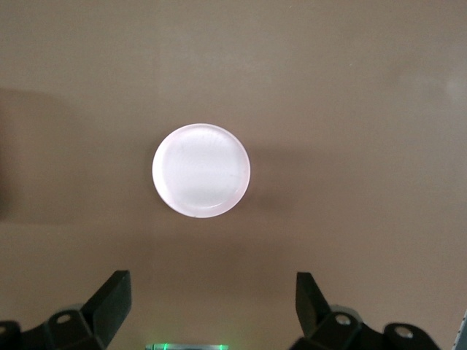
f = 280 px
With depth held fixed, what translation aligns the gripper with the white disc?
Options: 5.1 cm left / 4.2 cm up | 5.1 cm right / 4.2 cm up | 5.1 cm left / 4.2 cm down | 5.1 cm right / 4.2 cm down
5.1 cm left / 4.2 cm up
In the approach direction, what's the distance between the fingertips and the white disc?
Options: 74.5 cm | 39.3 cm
39.3 cm
